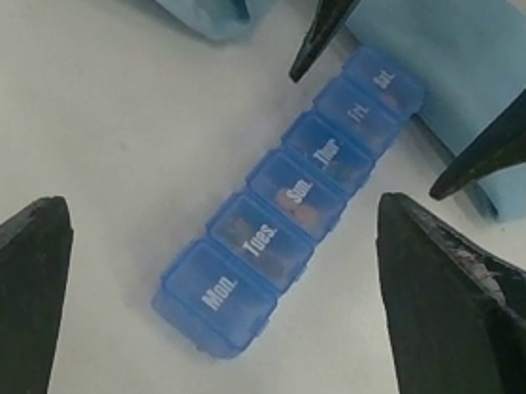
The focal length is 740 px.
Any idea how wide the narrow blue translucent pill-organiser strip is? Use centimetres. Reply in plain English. Approximately 3.9 centimetres.
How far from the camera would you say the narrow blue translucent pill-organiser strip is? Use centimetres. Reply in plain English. It's about 26.2 centimetres away.
